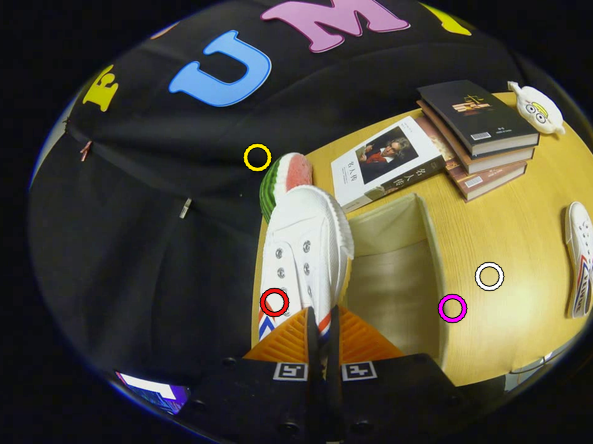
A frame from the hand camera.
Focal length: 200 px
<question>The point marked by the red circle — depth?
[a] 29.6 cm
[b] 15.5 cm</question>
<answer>b</answer>
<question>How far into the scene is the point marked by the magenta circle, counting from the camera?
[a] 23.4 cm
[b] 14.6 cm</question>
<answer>a</answer>
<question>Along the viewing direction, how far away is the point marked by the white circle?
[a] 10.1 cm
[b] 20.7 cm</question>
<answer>b</answer>
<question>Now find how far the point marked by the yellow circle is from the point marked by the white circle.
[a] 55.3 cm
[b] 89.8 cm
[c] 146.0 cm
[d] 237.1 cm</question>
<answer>b</answer>
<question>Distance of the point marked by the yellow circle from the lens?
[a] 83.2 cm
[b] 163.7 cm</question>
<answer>a</answer>
